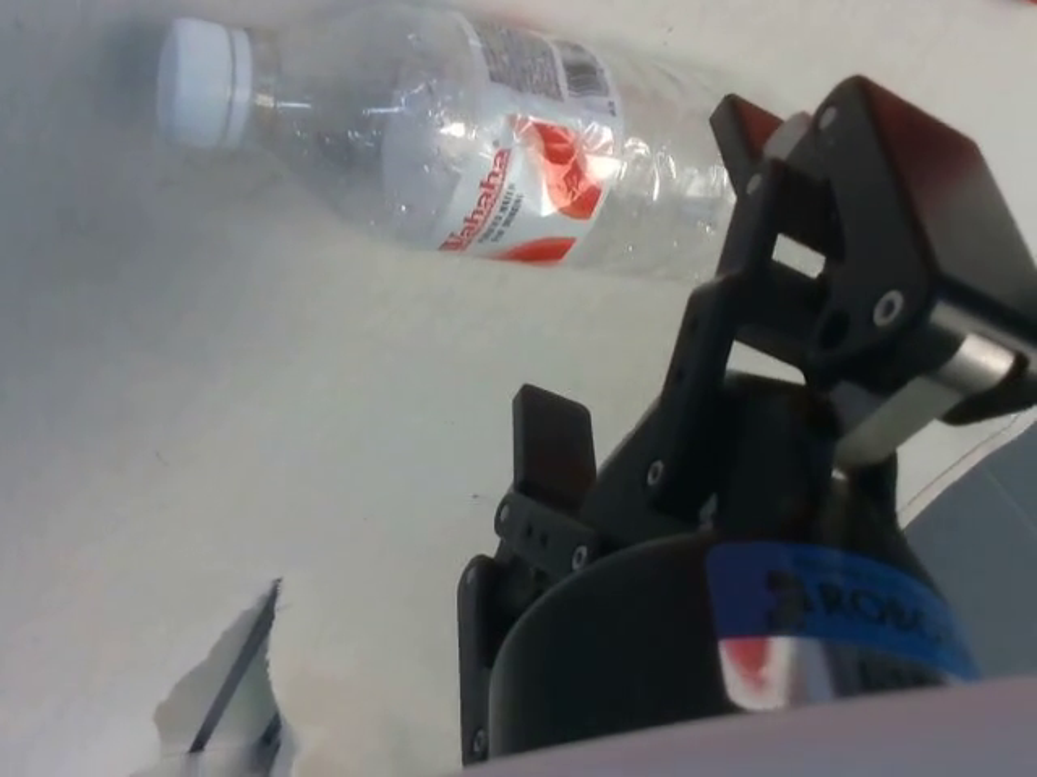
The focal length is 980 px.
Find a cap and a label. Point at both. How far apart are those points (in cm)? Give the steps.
Cap: pixel (206, 57), depth ~ 24.7 cm
Label: pixel (530, 195), depth ~ 28.2 cm
Offset across the image ~ 8.5 cm
Depth offset = 28.2 - 24.7 = 3.5 cm
Straight-line distance = sqrt(offset across the image**2 + depth offset**2) = sqrt(8.5**2 + 3.5**2) = 9.2 cm
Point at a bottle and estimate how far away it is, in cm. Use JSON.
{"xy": [470, 133], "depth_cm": 26.5}
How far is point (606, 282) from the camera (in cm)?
40.9
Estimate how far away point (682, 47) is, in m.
0.340
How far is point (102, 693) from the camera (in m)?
0.491
